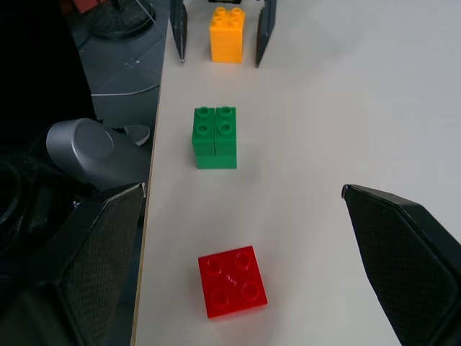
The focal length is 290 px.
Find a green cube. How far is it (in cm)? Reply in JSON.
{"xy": [218, 136], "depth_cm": 19.3}
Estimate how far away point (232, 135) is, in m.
0.19
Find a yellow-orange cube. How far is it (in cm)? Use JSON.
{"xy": [228, 34], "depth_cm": 25.9}
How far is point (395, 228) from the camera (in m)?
0.07
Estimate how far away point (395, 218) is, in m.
0.07
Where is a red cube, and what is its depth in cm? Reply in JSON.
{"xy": [232, 280], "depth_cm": 14.6}
